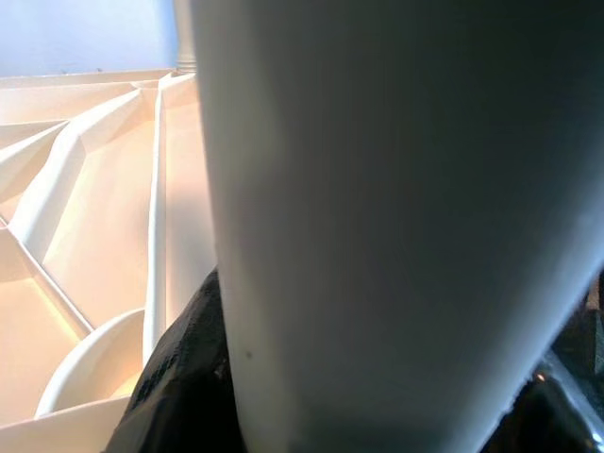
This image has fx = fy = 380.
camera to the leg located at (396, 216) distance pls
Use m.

around 0.047 meters

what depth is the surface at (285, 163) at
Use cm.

around 4.8 centimeters

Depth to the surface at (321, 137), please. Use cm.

around 4.5 centimeters

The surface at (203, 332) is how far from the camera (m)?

around 0.063 meters

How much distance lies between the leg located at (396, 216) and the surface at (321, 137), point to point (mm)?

around 13 millimeters

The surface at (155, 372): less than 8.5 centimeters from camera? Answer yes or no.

yes

